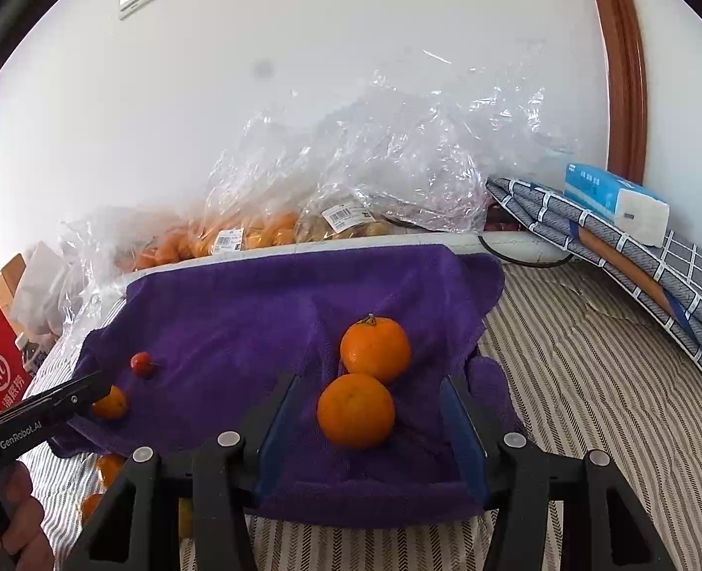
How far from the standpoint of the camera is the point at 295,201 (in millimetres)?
384

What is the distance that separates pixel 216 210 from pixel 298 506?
1.327 feet

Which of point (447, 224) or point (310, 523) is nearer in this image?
point (310, 523)

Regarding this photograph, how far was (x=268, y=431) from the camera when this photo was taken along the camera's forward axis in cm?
7.8

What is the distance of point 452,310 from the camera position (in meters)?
0.19

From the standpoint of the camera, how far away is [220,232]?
1.271ft

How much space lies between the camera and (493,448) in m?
0.07

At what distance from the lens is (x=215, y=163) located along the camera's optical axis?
40.5cm

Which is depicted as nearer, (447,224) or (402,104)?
(447,224)

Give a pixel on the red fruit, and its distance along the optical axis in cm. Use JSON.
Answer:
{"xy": [142, 363], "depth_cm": 21.0}

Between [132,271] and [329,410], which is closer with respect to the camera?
[329,410]

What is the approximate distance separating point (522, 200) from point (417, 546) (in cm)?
30.3

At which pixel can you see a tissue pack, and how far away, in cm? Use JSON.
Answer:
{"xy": [616, 204], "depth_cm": 21.5}

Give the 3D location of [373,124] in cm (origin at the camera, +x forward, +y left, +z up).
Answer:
(33.8, -2.5, 19.9)

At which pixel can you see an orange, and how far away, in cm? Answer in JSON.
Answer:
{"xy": [356, 410], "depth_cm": 13.9}

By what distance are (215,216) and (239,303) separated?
19.7 cm

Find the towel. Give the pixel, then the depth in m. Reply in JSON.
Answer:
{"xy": [247, 323], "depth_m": 0.255}

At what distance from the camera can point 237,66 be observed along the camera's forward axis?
13.15 inches

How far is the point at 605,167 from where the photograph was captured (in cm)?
37.3

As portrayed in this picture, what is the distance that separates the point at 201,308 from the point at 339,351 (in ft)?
0.58

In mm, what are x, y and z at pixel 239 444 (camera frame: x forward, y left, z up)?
(71, 31, -43)
